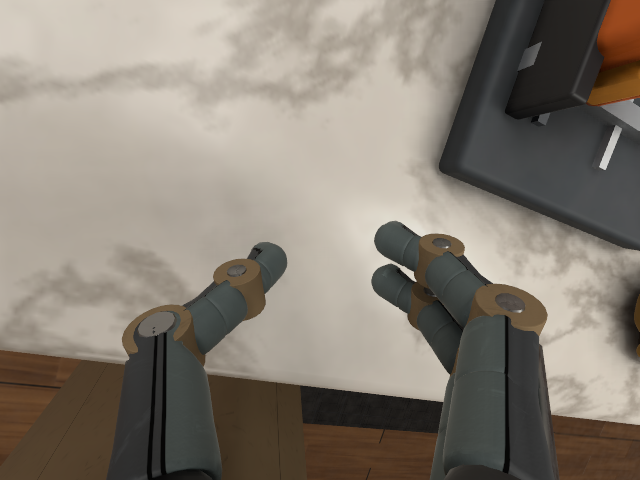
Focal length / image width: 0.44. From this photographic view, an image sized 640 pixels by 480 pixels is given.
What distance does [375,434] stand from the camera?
1447 mm

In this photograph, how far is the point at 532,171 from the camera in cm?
16.7

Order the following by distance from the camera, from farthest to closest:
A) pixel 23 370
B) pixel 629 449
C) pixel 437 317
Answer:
pixel 629 449, pixel 23 370, pixel 437 317

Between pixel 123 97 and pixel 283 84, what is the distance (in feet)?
0.230

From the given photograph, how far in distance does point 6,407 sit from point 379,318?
1.461 meters

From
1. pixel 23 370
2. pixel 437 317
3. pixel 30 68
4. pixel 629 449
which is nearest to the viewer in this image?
pixel 437 317

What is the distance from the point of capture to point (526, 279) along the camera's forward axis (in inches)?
8.24

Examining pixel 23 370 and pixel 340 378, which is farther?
pixel 23 370

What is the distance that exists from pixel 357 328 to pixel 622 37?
0.174 meters

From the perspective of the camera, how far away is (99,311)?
0.461 ft

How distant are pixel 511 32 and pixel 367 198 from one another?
10.8 cm

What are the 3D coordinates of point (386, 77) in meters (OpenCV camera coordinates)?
(0.035, -0.086, 0.157)

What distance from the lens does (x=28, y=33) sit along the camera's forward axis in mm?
116

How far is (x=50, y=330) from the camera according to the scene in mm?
137

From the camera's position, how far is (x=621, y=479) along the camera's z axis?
2114 mm

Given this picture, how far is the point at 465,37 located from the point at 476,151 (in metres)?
0.066

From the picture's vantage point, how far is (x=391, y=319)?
18.5 centimetres

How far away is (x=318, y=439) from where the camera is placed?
1364 millimetres

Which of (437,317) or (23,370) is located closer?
(437,317)

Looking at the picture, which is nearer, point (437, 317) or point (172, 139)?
point (437, 317)

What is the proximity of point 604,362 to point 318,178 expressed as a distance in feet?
0.951

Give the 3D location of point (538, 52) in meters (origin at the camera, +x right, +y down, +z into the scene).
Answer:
(0.105, -0.090, 0.144)

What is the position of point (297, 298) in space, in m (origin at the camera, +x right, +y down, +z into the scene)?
(-0.013, 0.033, 0.166)
